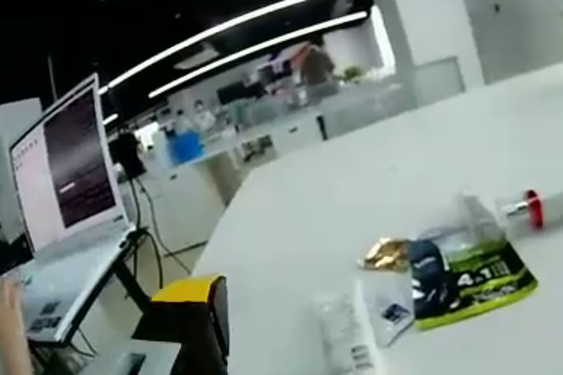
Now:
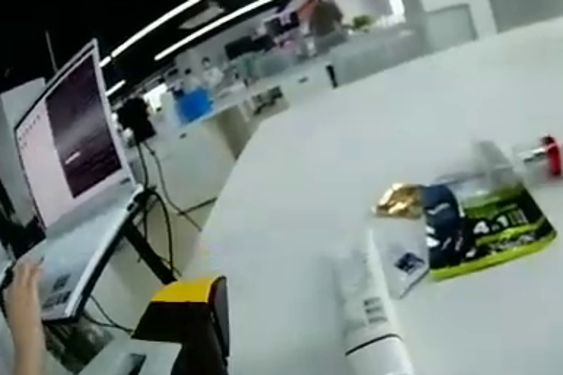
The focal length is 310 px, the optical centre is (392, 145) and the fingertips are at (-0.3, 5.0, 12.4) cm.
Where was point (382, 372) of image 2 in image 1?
out of view
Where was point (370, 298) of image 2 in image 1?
[357, 346]
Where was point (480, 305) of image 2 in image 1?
[464, 352]
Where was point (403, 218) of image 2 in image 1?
[389, 271]
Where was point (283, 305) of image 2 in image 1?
[273, 350]
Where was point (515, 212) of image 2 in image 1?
[498, 264]
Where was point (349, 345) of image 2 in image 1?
out of view
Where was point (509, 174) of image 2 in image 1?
[493, 228]
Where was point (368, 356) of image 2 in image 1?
out of view
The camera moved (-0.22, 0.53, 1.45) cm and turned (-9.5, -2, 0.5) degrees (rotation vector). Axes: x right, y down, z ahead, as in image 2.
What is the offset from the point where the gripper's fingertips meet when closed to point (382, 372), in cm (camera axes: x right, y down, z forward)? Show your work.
Match in image 1: out of view, so can't triangulate
Depth by eye ~ 15.4 cm
Right of the camera ~ -0.6 cm
Down from the camera ~ 14.1 cm
Offset = (right, down, depth) - fingertips = (-0.6, 14.1, 15.4) - (-0.3, 5.0, 12.4) = (-0.3, 9.1, 3.0) cm
Would the fingertips close on that exact spot? no
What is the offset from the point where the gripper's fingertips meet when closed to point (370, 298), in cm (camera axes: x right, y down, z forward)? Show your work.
Match in image 1: (357, 346)
Lens distortion: too large to triangulate
Depth by eye ~ 21.5 cm
Right of the camera ~ -1.7 cm
Down from the camera ~ 11.6 cm
Offset = (right, down, depth) - fingertips = (-1.7, 11.6, 21.5) - (-0.3, 5.0, 12.4) = (-1.4, 6.6, 9.1) cm
Would the fingertips close on that exact spot? no
